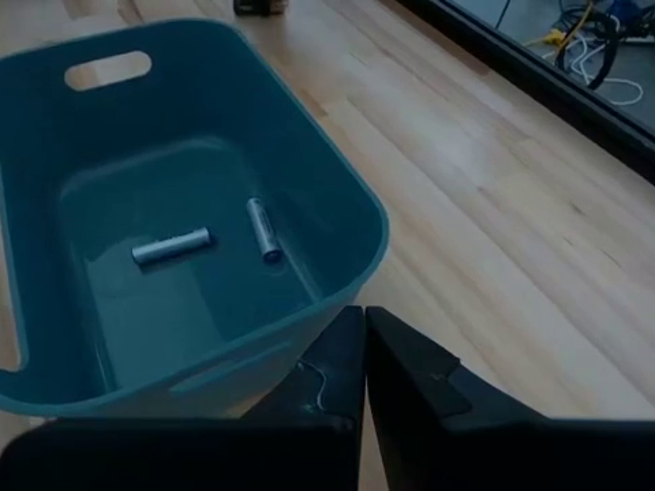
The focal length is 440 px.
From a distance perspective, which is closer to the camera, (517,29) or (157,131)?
(157,131)

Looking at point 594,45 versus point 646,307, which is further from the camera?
point 594,45

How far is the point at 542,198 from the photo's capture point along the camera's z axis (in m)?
0.290

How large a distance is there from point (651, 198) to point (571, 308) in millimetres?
117

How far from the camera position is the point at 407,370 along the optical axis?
0.072m

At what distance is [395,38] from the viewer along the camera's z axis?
0.404 metres

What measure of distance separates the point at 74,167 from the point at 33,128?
0.033m

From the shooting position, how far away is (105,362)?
0.208m

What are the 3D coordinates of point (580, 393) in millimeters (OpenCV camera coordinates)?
(120, 70, 212)

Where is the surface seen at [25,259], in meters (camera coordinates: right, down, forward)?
(-0.133, 0.006, 0.191)

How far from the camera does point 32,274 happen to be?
0.625ft

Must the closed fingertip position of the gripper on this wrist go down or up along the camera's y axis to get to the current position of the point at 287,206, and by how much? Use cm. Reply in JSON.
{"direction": "up", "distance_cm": 4.1}

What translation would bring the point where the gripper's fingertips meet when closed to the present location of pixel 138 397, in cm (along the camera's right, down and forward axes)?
(-6.4, 2.6, 1.9)

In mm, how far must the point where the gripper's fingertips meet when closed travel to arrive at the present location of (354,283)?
37

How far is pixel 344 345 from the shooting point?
3.24 inches

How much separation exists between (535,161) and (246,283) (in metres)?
0.216

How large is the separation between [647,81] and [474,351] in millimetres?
2267

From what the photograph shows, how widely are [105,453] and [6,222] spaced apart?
198mm

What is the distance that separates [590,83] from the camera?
172.7cm

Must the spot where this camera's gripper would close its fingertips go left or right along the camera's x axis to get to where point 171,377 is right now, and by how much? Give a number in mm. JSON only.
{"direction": "left", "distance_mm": 54}

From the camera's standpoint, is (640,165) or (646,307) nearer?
(646,307)

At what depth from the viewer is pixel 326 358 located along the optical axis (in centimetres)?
7.7

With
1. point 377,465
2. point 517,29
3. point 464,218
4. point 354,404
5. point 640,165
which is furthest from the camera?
point 517,29

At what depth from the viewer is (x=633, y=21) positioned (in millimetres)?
2124

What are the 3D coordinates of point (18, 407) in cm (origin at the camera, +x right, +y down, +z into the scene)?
(-8.2, 4.3, 11.5)

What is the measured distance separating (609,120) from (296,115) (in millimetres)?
242

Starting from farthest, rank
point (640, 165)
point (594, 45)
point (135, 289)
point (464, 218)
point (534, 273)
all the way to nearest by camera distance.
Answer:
point (594, 45) > point (640, 165) > point (464, 218) > point (534, 273) > point (135, 289)
